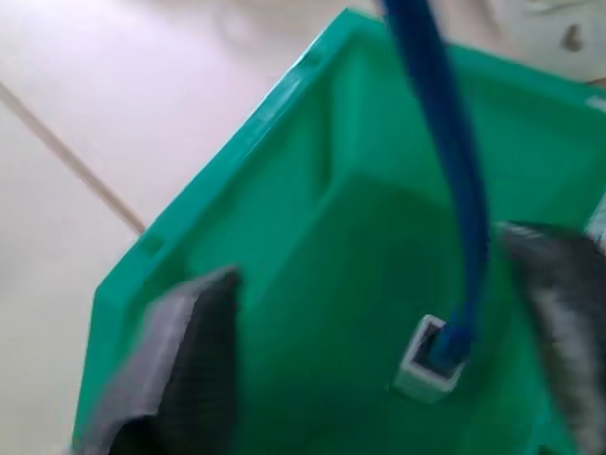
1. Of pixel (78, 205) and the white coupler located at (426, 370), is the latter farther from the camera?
No
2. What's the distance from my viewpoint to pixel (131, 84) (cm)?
26.4 centimeters
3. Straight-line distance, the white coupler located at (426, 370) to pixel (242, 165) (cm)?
8.5 centimeters
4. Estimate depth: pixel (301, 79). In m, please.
0.170 meters
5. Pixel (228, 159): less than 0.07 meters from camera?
No
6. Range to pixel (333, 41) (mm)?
177 millimeters
